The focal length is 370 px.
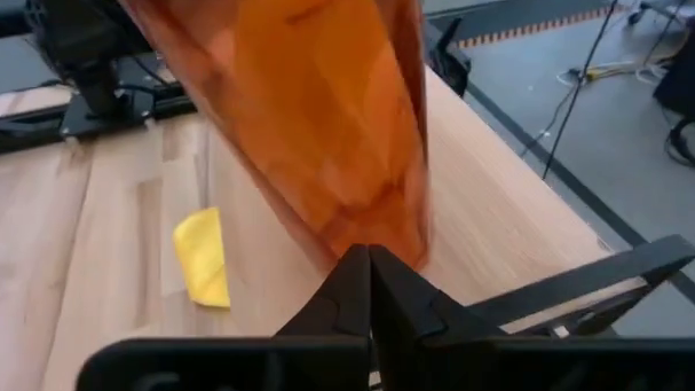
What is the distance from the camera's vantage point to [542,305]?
0.154m

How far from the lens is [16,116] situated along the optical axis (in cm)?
53.7

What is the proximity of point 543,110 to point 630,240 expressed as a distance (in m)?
0.875

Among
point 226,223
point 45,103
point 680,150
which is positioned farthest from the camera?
point 680,150

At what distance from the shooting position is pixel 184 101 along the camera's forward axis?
22.08 inches

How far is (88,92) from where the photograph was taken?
49.8 centimetres

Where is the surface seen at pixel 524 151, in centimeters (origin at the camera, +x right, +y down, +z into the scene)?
(85.3, -21.0, 181.2)

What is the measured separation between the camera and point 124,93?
1.763ft

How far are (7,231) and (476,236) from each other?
50.5cm

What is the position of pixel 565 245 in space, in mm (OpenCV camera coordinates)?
(117, 27, 203)

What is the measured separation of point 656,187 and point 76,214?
201.5 centimetres

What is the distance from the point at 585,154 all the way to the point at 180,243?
1.916m

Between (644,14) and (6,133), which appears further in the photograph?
(644,14)

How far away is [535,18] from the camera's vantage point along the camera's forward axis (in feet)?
8.831

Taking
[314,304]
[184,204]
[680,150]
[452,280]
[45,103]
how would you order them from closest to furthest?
[314,304] < [452,280] < [184,204] < [45,103] < [680,150]

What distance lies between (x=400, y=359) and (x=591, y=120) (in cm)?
228.9

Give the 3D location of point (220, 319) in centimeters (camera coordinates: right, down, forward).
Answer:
(-11.6, 11.3, 33.6)

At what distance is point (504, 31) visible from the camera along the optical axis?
8.563ft

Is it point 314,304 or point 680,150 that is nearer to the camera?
point 314,304

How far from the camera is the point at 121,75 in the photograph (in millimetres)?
556

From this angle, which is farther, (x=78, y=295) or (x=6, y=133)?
(x=6, y=133)

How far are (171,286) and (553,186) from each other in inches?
66.17

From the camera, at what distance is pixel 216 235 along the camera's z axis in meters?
0.393
